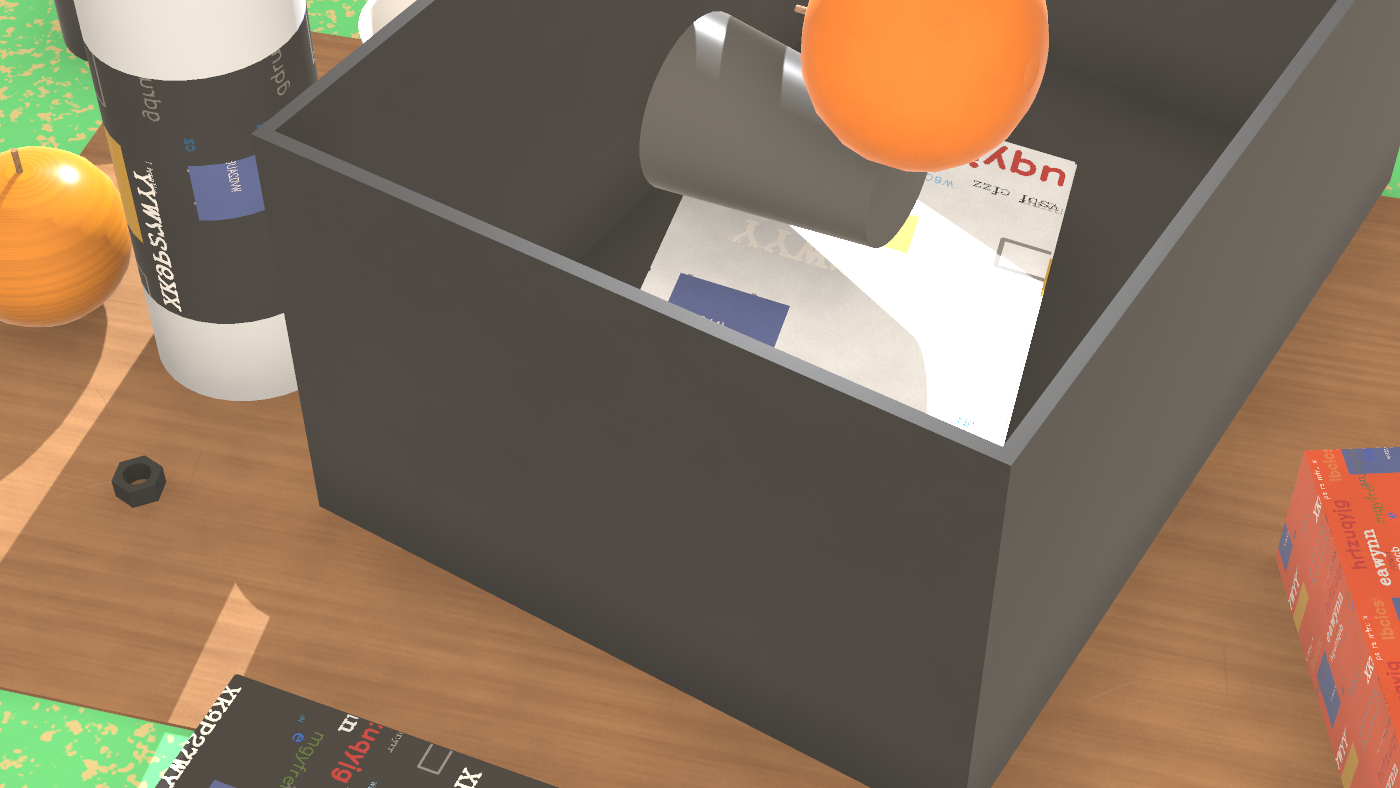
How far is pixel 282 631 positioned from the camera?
773 mm

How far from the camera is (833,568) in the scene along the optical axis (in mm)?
665

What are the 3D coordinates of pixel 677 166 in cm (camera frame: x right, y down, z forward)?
(-0.8, -8.1, 80.5)

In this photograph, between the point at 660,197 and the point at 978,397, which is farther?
the point at 660,197

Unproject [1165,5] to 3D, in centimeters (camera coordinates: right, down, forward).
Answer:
(19.4, -16.2, 94.2)

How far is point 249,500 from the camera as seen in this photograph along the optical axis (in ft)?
2.676

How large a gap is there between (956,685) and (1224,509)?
0.616ft

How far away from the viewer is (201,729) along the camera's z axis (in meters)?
0.722

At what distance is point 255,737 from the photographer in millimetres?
720

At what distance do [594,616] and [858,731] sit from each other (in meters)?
0.101

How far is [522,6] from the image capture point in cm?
79.1

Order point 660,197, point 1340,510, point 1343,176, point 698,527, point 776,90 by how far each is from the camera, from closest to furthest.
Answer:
point 698,527, point 1340,510, point 776,90, point 1343,176, point 660,197

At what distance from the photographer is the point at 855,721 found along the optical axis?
708mm

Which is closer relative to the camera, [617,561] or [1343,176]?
[617,561]

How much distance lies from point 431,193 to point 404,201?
11.7 centimetres

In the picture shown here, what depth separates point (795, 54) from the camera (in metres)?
0.805

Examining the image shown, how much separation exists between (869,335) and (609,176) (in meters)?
0.150
